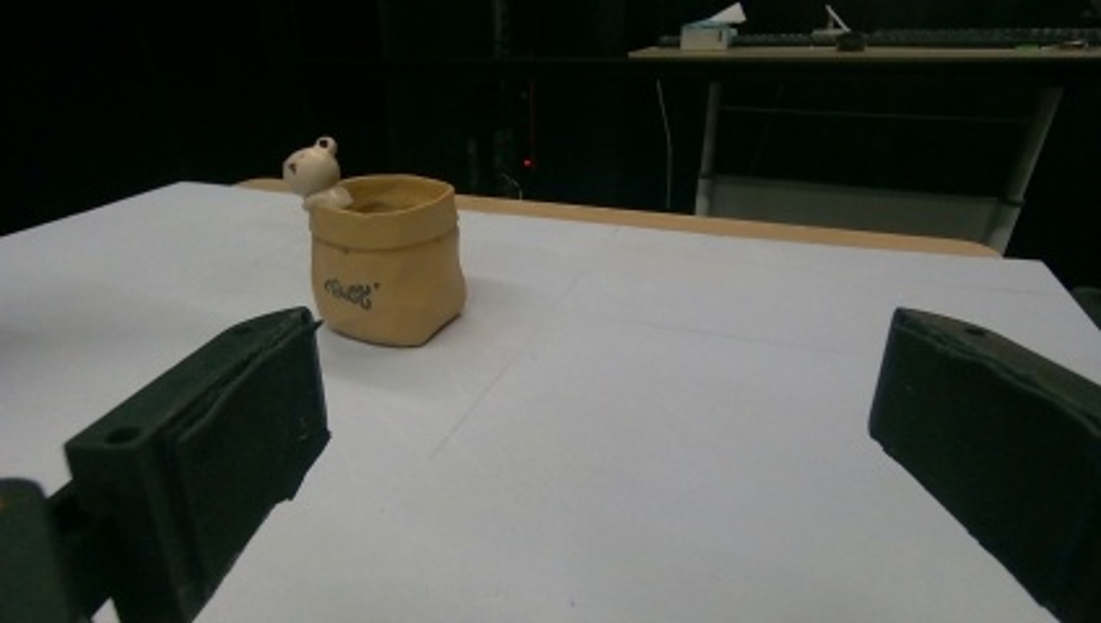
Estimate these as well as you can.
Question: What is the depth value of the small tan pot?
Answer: 28.4 cm from the camera.

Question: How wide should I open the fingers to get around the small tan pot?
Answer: Looks like 7.7 cm.

